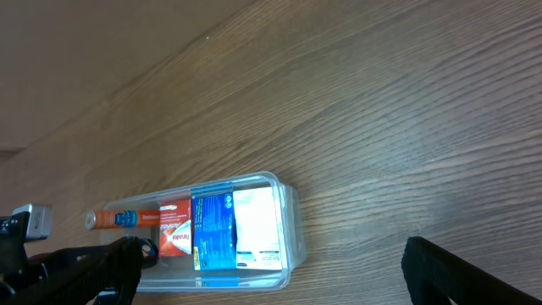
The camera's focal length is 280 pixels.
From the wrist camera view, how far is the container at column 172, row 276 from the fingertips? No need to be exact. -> approximately 41 centimetres
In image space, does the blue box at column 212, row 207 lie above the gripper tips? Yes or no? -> yes
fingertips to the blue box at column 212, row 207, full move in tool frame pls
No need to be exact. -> left 9 centimetres, down 19 centimetres, forward 28 centimetres
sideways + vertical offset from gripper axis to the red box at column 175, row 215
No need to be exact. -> left 16 centimetres, down 22 centimetres
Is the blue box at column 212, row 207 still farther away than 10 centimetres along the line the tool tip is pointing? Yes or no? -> yes
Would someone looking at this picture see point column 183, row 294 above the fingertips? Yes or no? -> no
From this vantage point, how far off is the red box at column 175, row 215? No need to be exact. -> approximately 46 centimetres
